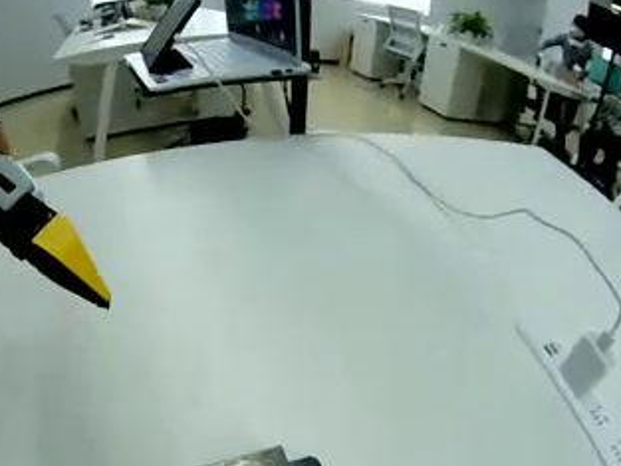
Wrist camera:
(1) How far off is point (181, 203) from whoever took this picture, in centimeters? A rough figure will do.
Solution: Approx. 48 centimeters
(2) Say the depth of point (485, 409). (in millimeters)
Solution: Approx. 299 millimeters
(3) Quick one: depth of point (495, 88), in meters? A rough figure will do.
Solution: Approx. 3.51 meters
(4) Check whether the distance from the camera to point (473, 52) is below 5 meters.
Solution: Yep
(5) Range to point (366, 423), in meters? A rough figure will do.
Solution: Approx. 0.27 meters
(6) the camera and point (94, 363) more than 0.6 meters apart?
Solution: Nope
